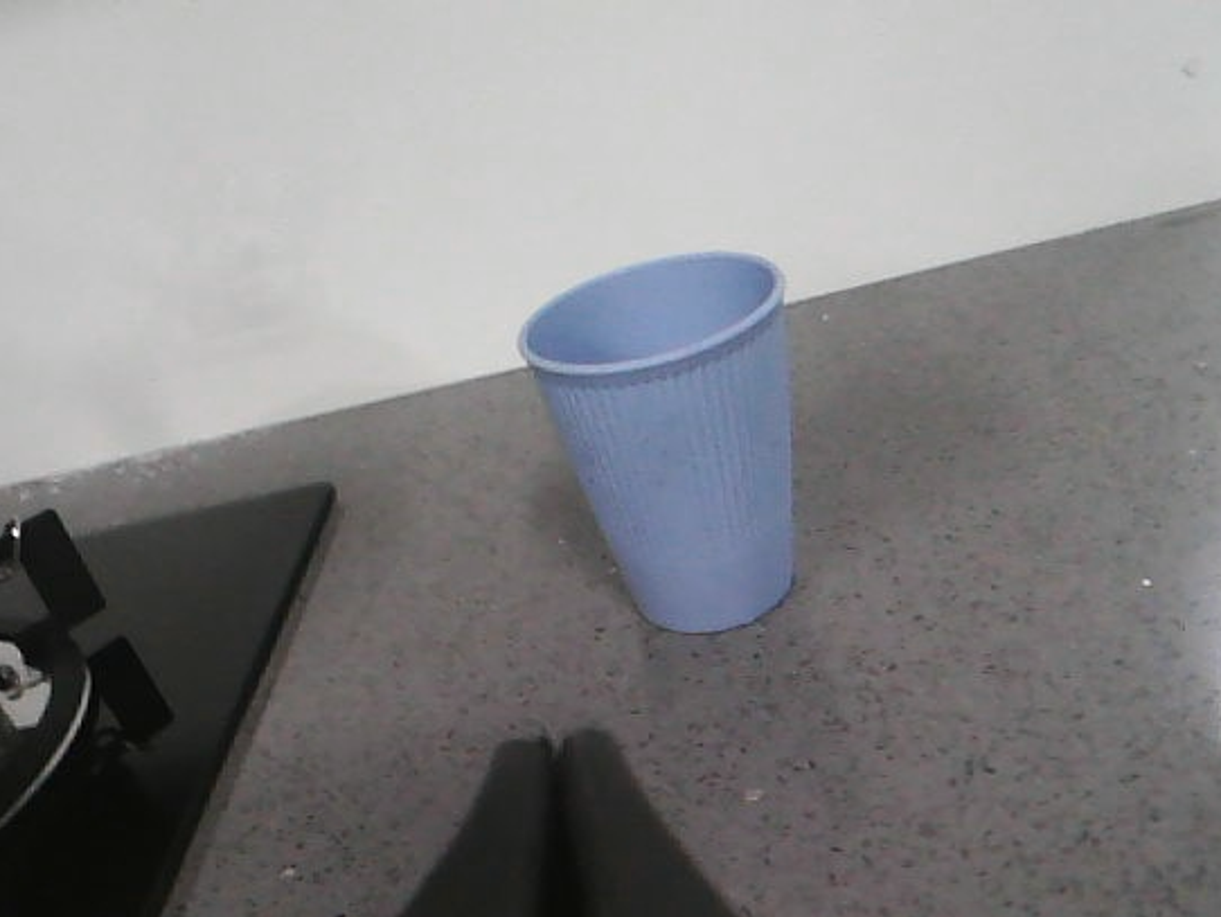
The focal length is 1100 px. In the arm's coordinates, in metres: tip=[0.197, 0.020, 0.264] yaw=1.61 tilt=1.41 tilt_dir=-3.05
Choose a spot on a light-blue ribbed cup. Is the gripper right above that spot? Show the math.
Light-blue ribbed cup: pixel (661, 359)
Where the gripper would land: below the image
Gap right in the image ≈ 0.018 m
Gap up in the image ≈ 0.189 m
Image right, in the arm's axes = (cos(yaw), sin(yaw)) = (cos(1.61), sin(1.61)) = (-0.039, 0.999)
Image up, in the arm's axes = (-sin(yaw), cos(yaw)) = (-0.999, -0.039)
Move = gap right × image right + gap up × image up = 0.018 × (-0.039, 0.999) + 0.189 × (-0.999, -0.039) = (-0.190, 0.011) m
New position = tip + move = (0.197, 0.020) + (-0.190, 0.011) = (0.007, 0.031) m
Length of the move = √((-0.190)² + 0.011²) = 0.190 m
Lined up (within 0.02 m)? 0.190 ≥ 0.02, so no
